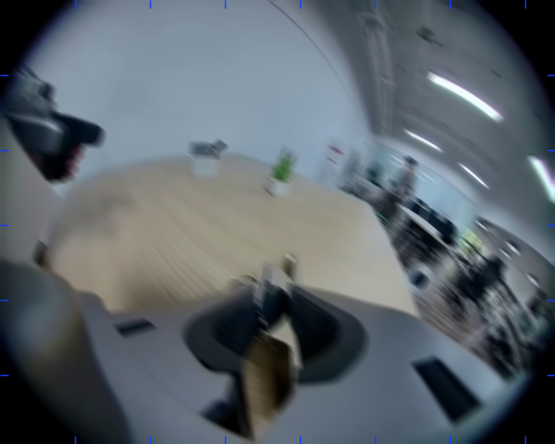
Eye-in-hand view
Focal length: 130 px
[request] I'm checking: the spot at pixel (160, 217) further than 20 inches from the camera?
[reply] no
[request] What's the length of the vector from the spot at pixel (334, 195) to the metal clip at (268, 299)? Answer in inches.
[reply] The spot at pixel (334, 195) and the metal clip at (268, 299) sit about 22.2 inches from each other.
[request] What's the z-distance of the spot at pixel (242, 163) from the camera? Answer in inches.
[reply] Along the camera's viewing axis, the spot at pixel (242, 163) is 25.6 inches out.
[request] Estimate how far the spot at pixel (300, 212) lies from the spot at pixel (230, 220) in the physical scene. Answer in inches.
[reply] Straight-line distance, the spot at pixel (230, 220) to the spot at pixel (300, 212): 6.8 inches.
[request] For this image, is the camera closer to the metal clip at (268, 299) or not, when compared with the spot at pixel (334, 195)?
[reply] yes
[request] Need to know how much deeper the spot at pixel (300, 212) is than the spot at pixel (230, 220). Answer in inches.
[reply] With the spot at pixel (230, 220) set to zero depth, the spot at pixel (300, 212) sits at 3.8 inches.
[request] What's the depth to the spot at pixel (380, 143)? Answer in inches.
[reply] Relative to the camera, the spot at pixel (380, 143) sits at a depth of 136.6 inches.
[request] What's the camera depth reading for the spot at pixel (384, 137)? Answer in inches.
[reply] Along the camera's viewing axis, the spot at pixel (384, 137) is 132.7 inches out.
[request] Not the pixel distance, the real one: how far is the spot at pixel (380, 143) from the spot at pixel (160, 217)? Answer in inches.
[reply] The distance of the spot at pixel (380, 143) from the spot at pixel (160, 217) is about 226.2 inches.
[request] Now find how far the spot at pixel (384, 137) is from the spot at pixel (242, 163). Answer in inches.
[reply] A straight line from the spot at pixel (242, 163) to the spot at pixel (384, 137) would be 219.3 inches long.
